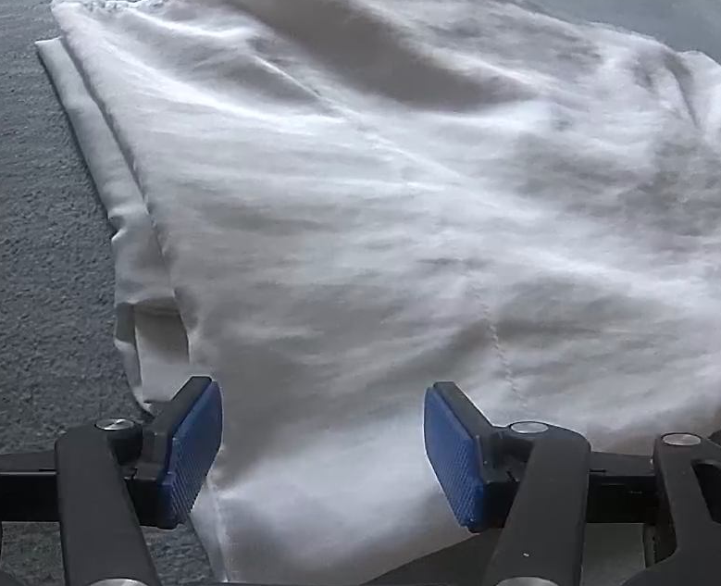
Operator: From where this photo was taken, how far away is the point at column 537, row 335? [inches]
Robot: 9
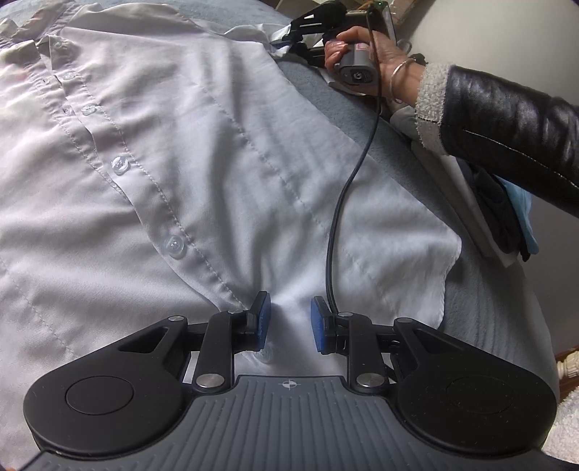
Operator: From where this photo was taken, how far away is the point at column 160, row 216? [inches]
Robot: 5
